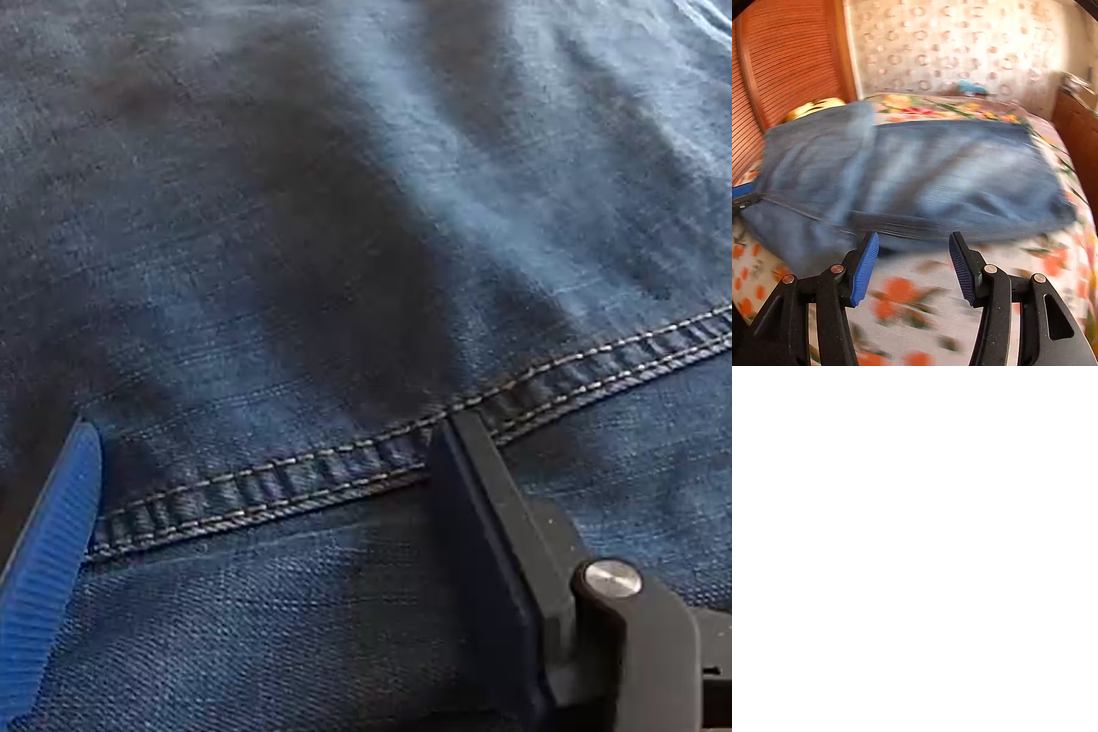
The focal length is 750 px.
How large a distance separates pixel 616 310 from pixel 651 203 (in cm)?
3.3

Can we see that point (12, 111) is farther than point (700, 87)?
No

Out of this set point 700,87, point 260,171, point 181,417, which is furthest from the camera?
point 700,87

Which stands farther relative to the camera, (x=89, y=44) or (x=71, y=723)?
(x=89, y=44)

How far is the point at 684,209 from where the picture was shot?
0.505ft

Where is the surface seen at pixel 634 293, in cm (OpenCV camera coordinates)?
(5.2, -1.2, 13.8)

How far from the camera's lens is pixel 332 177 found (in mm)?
140

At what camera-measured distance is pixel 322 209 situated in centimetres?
13.7

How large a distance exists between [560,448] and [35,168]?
113mm

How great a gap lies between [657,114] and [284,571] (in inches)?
5.41

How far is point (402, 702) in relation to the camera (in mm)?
98

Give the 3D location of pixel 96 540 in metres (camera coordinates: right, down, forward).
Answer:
(-0.039, 0.027, 0.105)

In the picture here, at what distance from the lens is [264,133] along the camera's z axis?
14.6 centimetres

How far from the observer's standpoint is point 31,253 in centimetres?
12.6

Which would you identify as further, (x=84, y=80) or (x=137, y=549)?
(x=84, y=80)

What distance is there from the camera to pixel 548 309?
13.2 cm

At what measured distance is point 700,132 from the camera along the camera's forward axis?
170 mm

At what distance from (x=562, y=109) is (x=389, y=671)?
0.410 feet

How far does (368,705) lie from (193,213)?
0.299 ft

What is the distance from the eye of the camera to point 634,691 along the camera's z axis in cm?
6.4

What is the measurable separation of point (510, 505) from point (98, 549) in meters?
0.059

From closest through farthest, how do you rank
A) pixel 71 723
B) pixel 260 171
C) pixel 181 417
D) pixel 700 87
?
1. pixel 71 723
2. pixel 181 417
3. pixel 260 171
4. pixel 700 87

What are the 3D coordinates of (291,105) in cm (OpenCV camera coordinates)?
(-1.5, -5.4, 14.9)
